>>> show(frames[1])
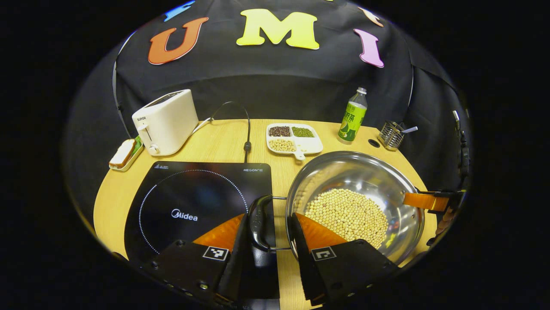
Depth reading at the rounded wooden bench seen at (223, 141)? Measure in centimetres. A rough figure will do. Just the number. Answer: 36
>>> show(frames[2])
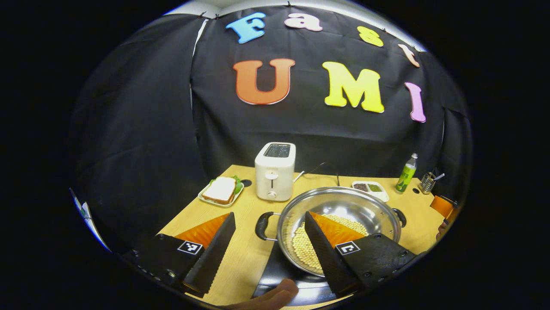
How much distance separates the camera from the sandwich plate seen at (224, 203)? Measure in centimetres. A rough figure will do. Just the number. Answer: 38
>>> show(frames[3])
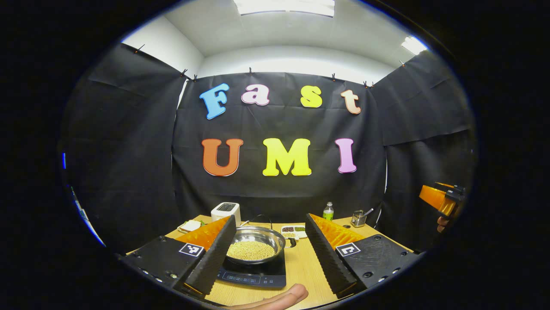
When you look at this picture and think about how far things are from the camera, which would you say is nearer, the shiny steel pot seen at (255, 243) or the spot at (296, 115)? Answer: shiny steel pot seen at (255, 243)
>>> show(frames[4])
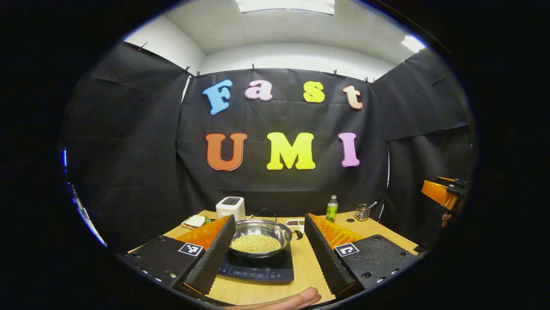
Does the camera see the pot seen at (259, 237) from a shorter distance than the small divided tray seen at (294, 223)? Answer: Yes.
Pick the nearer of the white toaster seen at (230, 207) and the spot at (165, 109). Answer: white toaster seen at (230, 207)
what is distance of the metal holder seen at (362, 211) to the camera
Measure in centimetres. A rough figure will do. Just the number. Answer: 61
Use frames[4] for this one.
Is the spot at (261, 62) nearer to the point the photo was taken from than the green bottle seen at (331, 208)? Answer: No.
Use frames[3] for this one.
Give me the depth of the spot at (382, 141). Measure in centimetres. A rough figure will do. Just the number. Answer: 89
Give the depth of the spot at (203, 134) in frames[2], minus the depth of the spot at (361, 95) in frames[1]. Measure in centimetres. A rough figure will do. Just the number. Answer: 40
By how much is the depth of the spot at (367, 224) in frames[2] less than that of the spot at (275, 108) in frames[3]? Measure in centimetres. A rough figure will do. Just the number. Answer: 76
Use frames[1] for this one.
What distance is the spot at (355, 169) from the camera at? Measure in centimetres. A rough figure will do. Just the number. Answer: 21
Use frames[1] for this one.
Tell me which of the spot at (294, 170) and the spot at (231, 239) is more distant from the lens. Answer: spot at (294, 170)
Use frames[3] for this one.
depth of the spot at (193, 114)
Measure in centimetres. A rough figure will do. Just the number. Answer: 95
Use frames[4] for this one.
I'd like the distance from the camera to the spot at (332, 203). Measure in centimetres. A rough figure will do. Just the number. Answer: 64
